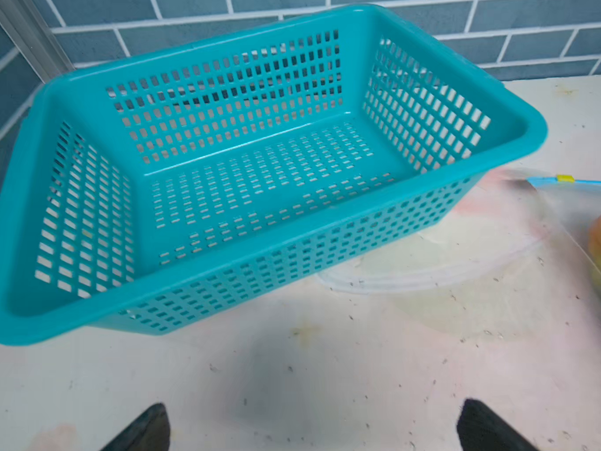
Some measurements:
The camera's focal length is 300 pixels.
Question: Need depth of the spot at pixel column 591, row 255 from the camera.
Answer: Approximately 9.7 inches.

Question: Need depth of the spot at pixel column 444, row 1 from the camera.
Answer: Approximately 15.1 inches.

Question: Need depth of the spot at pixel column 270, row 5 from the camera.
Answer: Approximately 15.4 inches.

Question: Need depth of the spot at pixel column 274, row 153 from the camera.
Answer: Approximately 14.4 inches.

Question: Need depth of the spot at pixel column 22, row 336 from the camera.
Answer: Approximately 5.6 inches.

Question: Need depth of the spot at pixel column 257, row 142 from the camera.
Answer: Approximately 15.0 inches.

